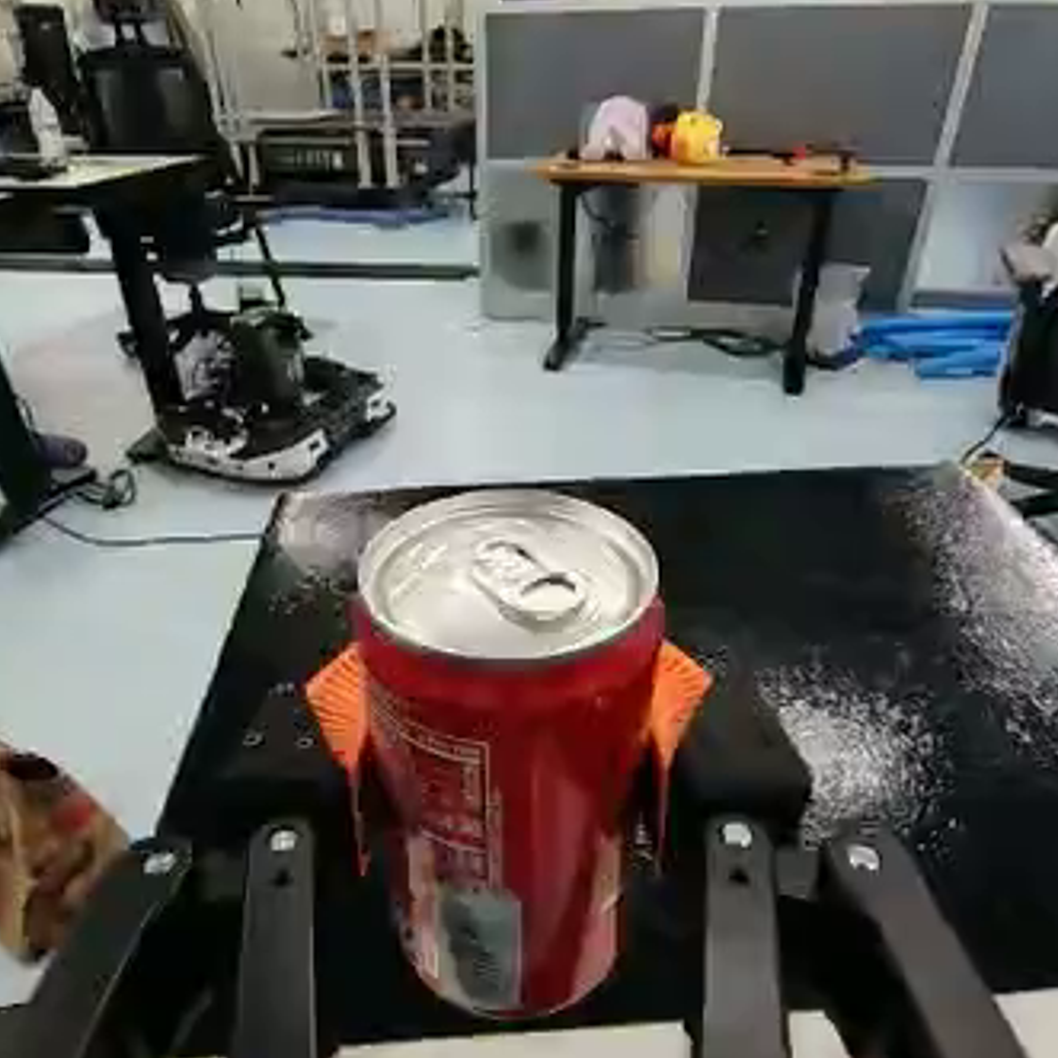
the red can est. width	49 mm
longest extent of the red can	114 mm
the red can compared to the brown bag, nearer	The red can
